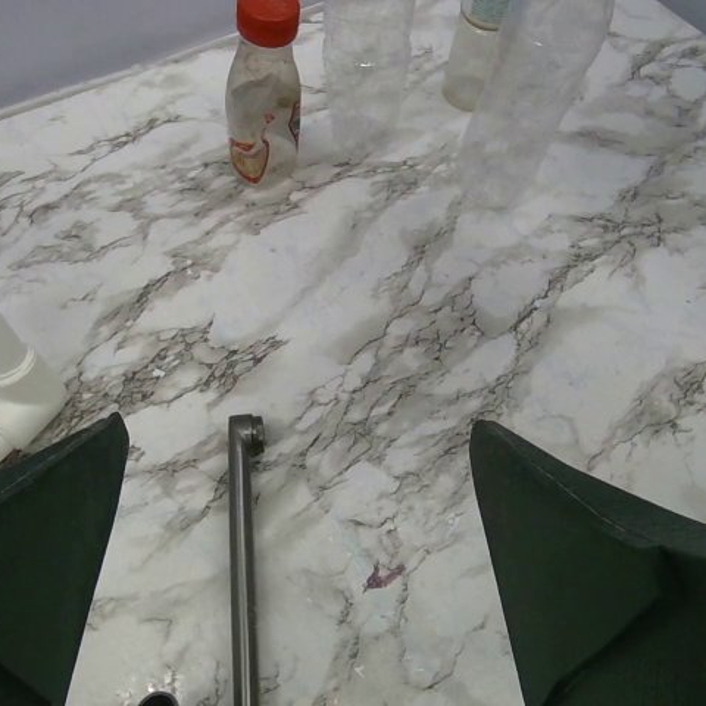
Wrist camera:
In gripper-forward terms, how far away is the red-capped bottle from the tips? Roughly 33.1 cm ahead of the tips.
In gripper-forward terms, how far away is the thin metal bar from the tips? Roughly 3.8 cm ahead of the tips.
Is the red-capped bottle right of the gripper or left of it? My answer: left.
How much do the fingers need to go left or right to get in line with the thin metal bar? Close to 3.8 cm to the left.
